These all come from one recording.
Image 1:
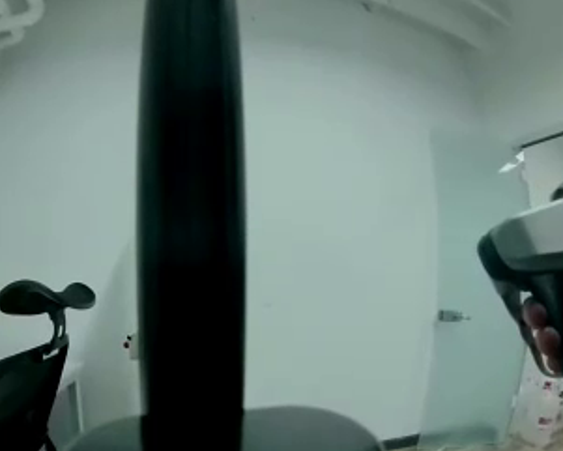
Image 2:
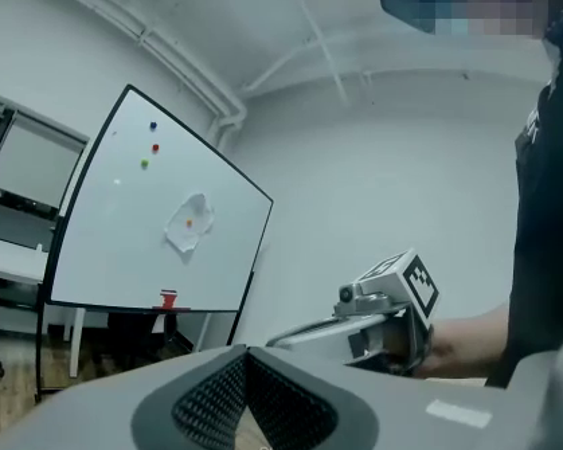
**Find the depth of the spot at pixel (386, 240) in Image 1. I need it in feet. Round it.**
7

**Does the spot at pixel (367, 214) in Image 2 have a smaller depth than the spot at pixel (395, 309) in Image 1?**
Yep

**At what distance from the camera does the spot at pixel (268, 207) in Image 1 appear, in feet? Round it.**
6

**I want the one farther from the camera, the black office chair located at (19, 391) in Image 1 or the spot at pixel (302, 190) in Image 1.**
spot at pixel (302, 190) in Image 1

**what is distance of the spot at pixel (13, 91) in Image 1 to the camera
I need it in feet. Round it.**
4

